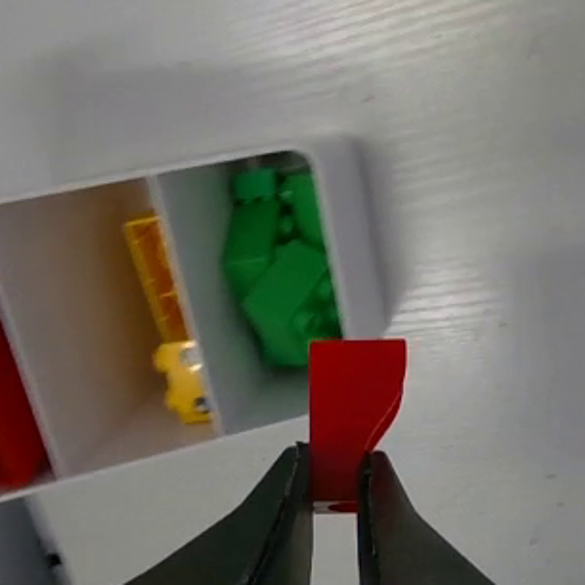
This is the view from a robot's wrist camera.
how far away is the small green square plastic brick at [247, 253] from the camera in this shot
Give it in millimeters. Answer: 274 mm
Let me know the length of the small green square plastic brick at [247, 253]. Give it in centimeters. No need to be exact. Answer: 4 cm
